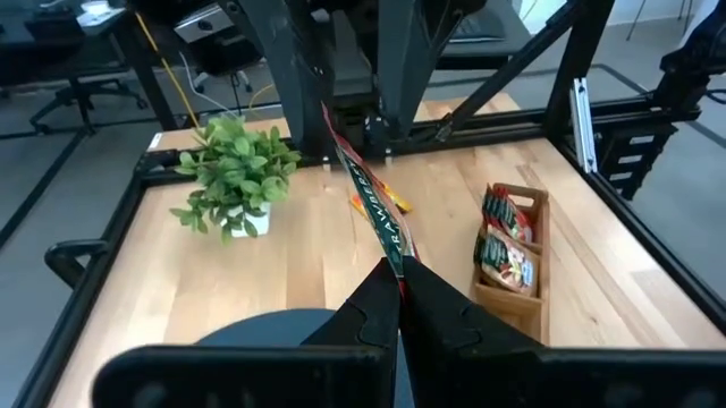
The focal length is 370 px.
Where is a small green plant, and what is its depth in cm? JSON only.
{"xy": [233, 170], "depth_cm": 42.8}
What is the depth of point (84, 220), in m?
1.793
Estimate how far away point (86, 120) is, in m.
2.523
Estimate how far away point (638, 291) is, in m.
0.438
